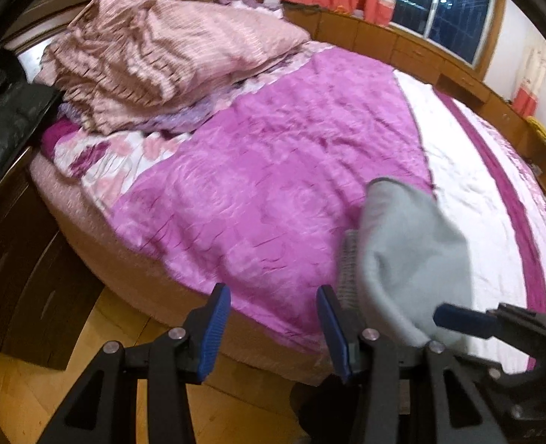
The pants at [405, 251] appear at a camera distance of 0.164 m.
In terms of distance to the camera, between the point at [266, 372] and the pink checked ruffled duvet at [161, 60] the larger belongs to the point at [266, 372].
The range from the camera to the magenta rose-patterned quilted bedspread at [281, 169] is 0.291 m.
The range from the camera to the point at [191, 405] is 0.433 m.
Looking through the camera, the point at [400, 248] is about 0.162 m away.
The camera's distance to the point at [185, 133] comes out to 0.300 m.
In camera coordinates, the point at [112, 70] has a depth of 0.278 m.
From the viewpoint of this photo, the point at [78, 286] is 0.464 m away.
